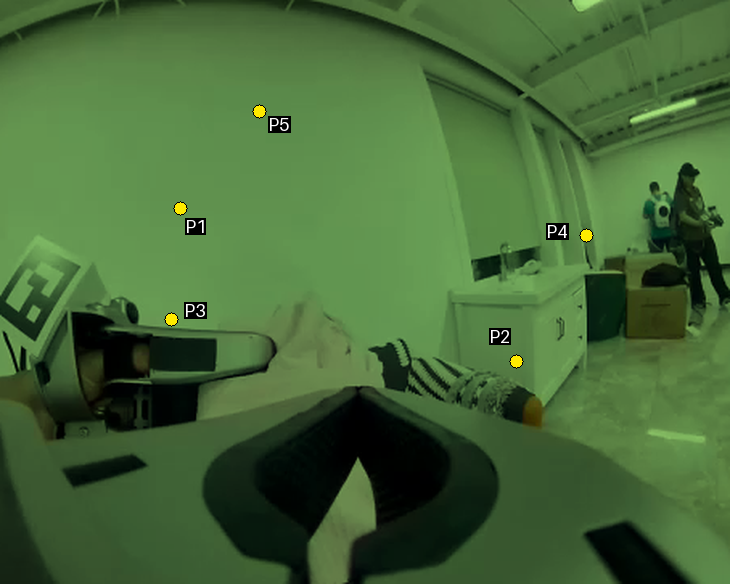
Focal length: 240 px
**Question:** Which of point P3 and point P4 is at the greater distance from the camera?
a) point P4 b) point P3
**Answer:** a)

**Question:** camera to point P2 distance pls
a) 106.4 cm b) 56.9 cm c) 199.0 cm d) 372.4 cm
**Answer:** a)

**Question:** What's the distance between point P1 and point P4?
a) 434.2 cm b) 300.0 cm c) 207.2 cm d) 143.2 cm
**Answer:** a)

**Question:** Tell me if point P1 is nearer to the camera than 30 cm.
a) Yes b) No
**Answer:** b)

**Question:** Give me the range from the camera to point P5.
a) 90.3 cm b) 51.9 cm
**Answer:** a)

